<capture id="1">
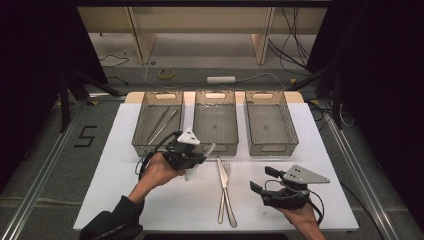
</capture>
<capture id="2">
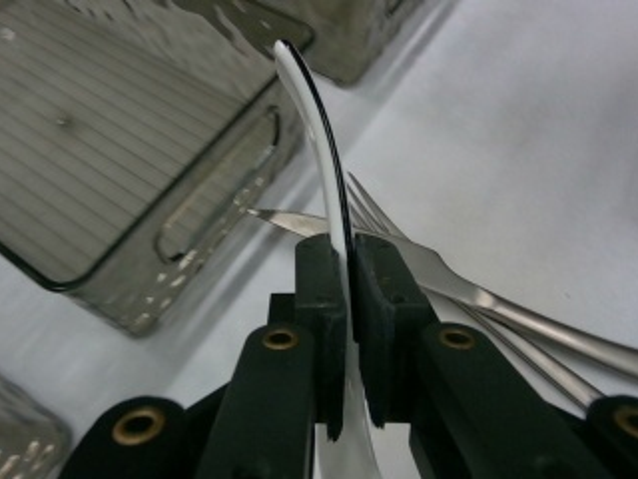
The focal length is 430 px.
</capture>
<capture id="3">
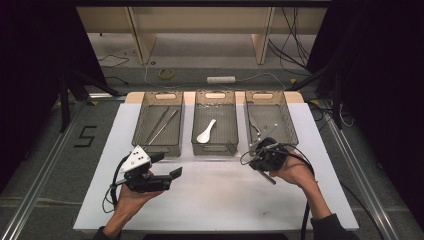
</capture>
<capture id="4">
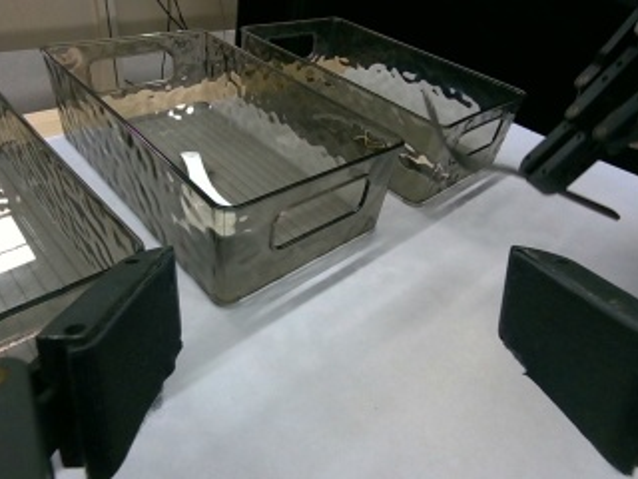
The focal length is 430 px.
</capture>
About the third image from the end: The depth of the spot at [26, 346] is 8.0 in.
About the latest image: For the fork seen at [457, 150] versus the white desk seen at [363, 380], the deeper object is the fork.
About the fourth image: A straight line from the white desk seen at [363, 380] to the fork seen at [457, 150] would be 8.8 in long.
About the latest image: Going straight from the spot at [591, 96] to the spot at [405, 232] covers 5.9 in.
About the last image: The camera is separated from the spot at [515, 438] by 8.9 in.
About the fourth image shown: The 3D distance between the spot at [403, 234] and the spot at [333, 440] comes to 7.1 in.
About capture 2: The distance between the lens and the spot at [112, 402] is 7.6 in.
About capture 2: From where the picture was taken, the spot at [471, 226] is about 9.5 in away.
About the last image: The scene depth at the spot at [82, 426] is 2.5 in.
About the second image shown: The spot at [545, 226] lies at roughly 9.6 in from the camera.
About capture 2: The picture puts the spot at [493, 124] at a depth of 10.8 in.
